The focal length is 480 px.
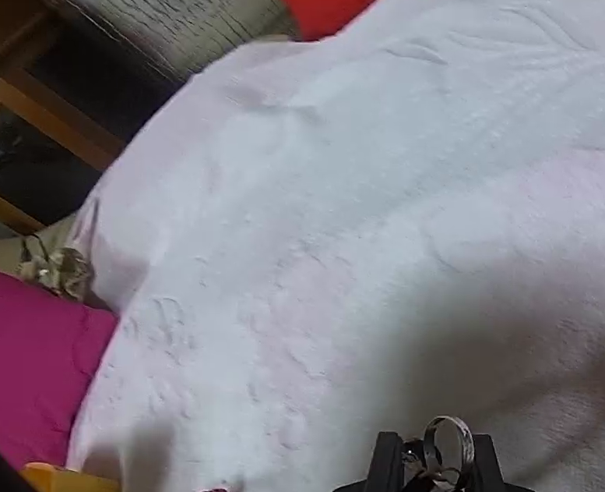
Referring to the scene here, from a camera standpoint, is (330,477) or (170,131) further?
(170,131)

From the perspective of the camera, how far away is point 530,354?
151 mm

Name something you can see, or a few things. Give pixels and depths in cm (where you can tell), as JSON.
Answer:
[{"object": "bedspread", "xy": [576, 162], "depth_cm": 17.2}, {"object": "silver ring", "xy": [449, 443]}, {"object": "magenta cushion", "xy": [8, 365]}]

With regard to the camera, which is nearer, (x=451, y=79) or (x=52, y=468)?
(x=451, y=79)

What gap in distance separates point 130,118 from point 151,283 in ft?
1.924

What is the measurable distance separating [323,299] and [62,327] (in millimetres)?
510

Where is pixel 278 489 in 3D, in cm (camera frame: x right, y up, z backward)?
(-1.7, -12.0, -22.0)

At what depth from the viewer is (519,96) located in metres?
0.227

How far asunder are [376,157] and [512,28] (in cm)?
12.9

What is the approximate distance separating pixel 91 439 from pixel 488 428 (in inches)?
18.92

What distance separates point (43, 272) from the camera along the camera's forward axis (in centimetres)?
80.3

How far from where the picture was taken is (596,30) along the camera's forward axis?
215mm

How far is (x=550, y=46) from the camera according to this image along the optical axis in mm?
235

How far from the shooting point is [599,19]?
0.219m

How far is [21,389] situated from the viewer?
1.834 feet

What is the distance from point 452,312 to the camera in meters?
0.187

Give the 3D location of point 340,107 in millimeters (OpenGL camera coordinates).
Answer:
(27, 115, -387)

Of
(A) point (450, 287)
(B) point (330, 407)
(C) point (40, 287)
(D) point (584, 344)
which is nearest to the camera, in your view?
(D) point (584, 344)
